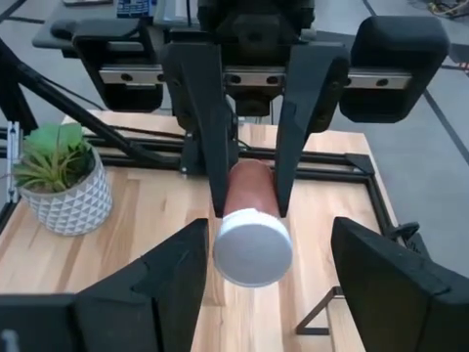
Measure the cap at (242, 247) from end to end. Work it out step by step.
Real span ≈ 2.6 cm
Endpoints: (213, 247), (291, 247)
Span in pixels = 291 − 213 = 78 px
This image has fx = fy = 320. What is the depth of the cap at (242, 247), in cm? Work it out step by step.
Depth = focal length × real span / span in pixels = 320 × 2.6 / 78 = 10.7 cm
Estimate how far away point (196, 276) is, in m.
0.09
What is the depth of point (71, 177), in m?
0.51
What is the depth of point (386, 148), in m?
2.16
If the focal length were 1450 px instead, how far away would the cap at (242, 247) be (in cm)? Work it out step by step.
Depth = focal length × real span / span in pixels = 1450 × 2.6 / 78 = 48.3 cm
